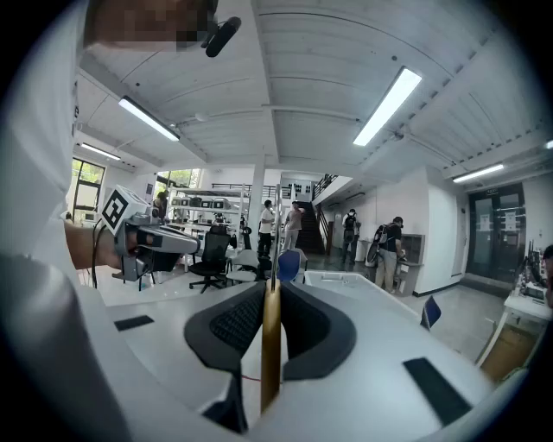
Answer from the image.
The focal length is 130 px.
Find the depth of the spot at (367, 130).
1.20 m
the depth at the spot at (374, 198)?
3.71 m
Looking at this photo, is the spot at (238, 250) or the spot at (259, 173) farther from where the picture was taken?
The spot at (259, 173)
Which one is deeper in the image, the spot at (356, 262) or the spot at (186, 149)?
The spot at (356, 262)
